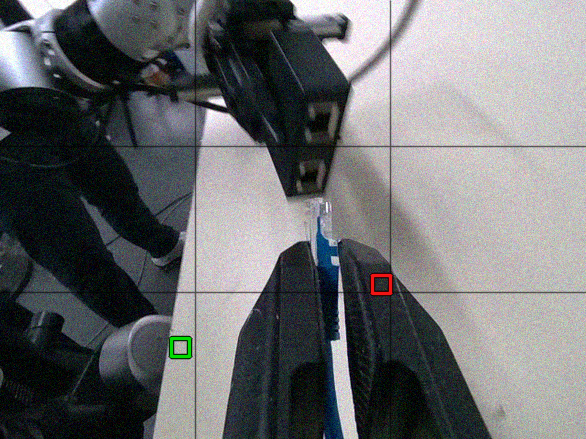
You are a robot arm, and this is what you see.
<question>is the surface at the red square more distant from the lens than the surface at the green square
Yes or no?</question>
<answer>No.</answer>
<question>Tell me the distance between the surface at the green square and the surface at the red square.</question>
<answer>About 17.8 centimetres.</answer>
